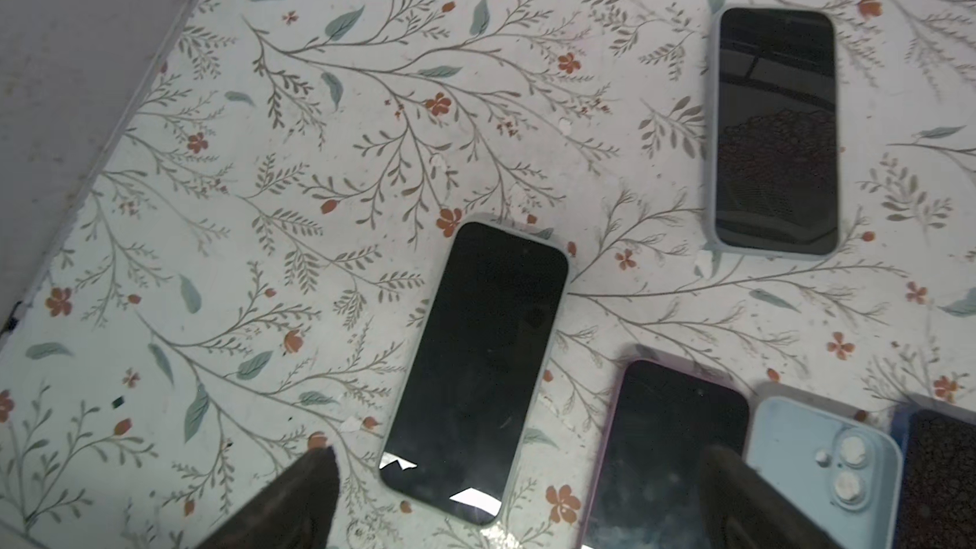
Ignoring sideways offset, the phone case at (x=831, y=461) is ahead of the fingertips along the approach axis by 0.08 metres.
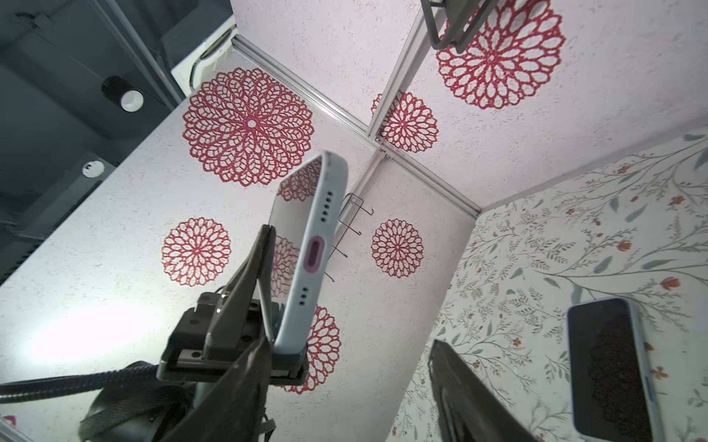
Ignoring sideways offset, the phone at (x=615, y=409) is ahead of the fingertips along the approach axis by 0.08 metres.
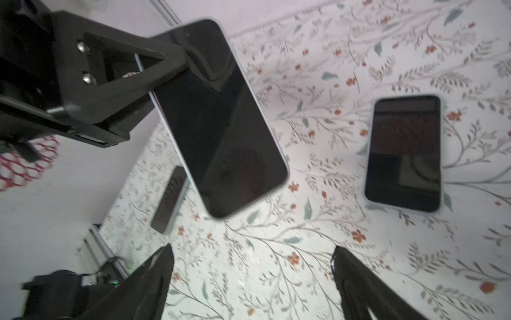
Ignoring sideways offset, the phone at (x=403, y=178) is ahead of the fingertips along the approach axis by 0.12 metres.
